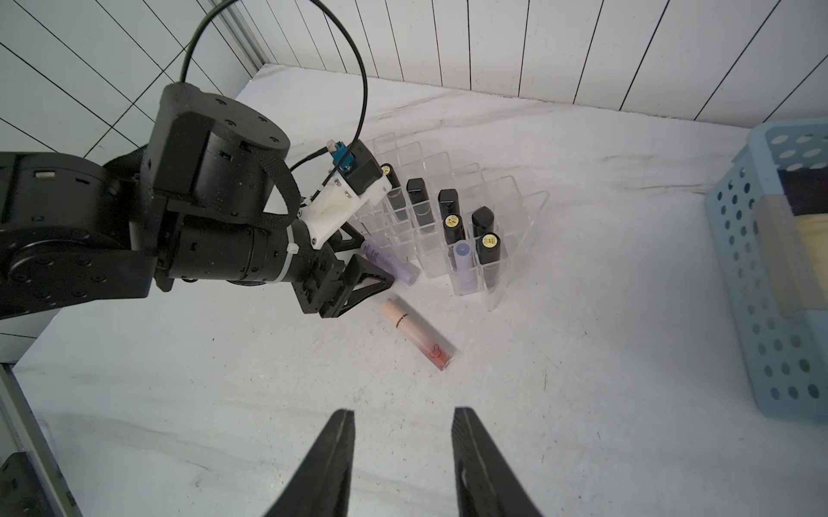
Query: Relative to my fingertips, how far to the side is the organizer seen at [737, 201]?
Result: 28.8 cm to the right
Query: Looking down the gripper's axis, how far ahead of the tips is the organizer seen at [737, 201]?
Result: 18.4 cm
